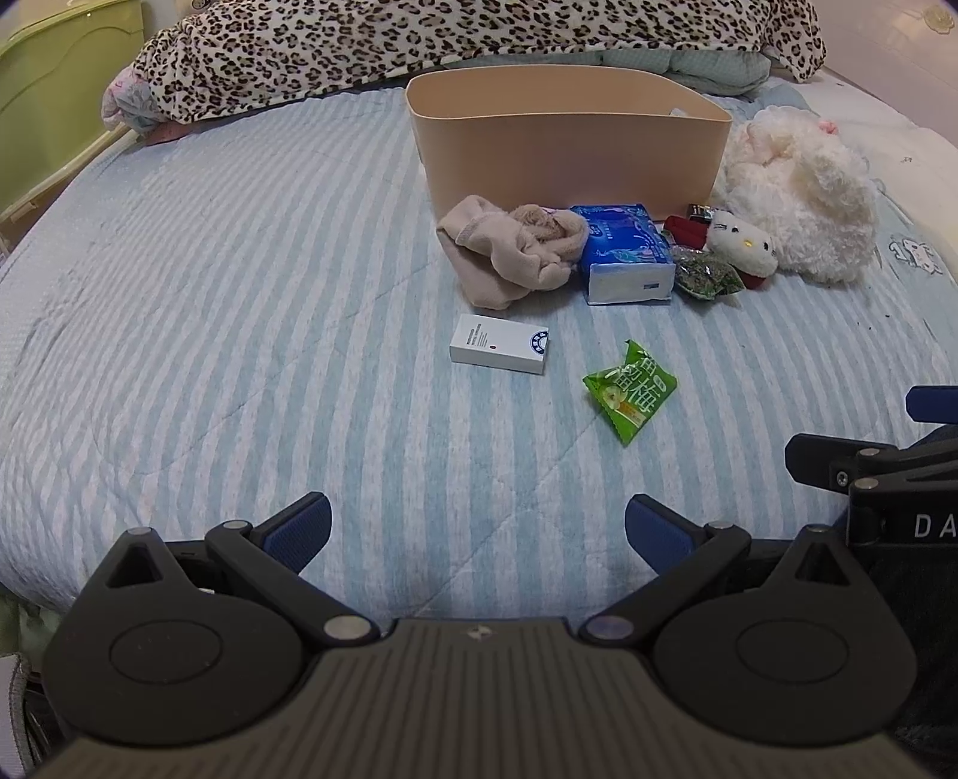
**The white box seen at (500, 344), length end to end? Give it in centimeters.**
About 5.9 centimeters.

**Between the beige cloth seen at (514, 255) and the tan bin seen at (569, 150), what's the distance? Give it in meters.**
About 0.121 meters.

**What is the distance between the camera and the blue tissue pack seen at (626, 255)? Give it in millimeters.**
About 293 millimeters.

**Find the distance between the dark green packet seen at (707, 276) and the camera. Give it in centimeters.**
About 29.7 centimeters.

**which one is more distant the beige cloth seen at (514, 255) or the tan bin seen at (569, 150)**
The tan bin.

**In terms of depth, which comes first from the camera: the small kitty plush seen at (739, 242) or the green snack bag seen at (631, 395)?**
The green snack bag.

